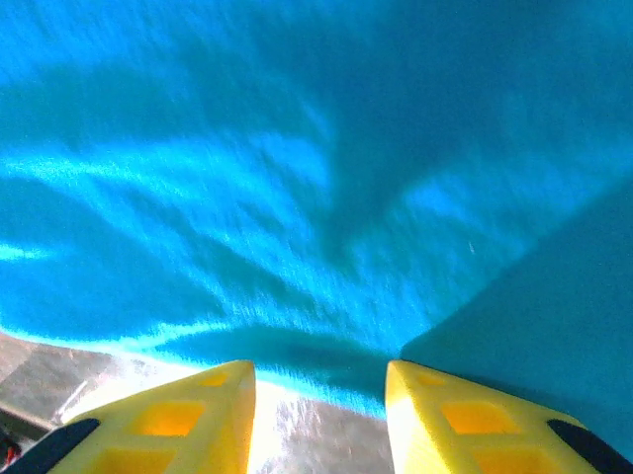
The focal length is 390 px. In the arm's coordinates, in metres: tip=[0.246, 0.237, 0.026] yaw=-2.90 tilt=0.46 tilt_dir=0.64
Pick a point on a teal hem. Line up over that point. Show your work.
Teal hem: at (287, 377)
Spot straight below the gripper: (333, 355)
Gap right in the image ~ -0.013 m
Gap up in the image ~ -0.013 m
Image right, in the arm's axes = (cos(yaw), sin(yaw)) = (cos(-2.90), sin(-2.90)) = (-0.971, -0.239)
Image up, in the arm's axes = (-sin(yaw), cos(yaw)) = (0.239, -0.971)
Move = gap right * image right + gap up * image up = -0.013 * (-0.971, -0.239) + (-0.013) * (0.239, -0.971) = (0.010, 0.016) m
New position = tip + move = (0.246, 0.237) + (0.010, 0.016) = (0.256, 0.253) m
Length of the move = sqrt(0.010**2 + 0.016**2) = 0.019 m
Lined up before the move (within 0.02 m)? 0.019 < 0.02, so yes
